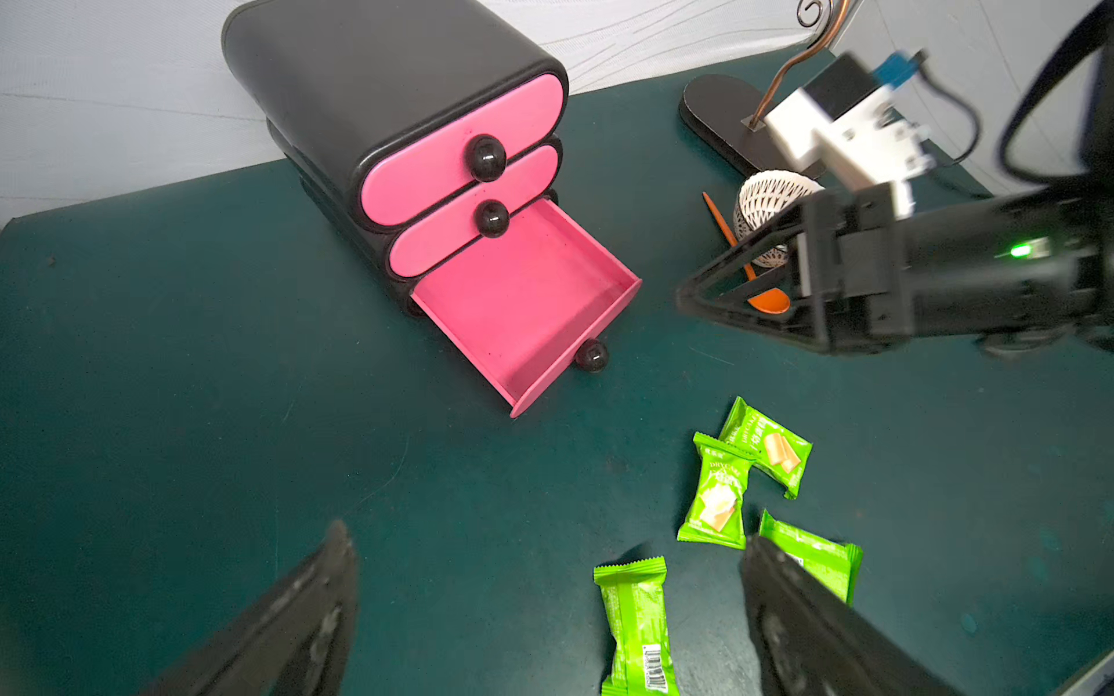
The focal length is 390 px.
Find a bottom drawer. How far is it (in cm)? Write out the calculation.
Pixel: (531, 291)
Edge pixels: (464, 353), (585, 232)
Apparent span = √((585 − 464)² + (353 − 232)²) = 171 px
Real span ≈ 16.2 cm
Depth = focal length × real span ÷ apparent span = 390 × 16.2 ÷ 171 = 36.9 cm
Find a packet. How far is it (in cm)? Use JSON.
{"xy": [628, 583], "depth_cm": 28.3}
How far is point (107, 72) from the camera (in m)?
0.36
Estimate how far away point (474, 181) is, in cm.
30.7
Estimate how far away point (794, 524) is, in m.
0.33
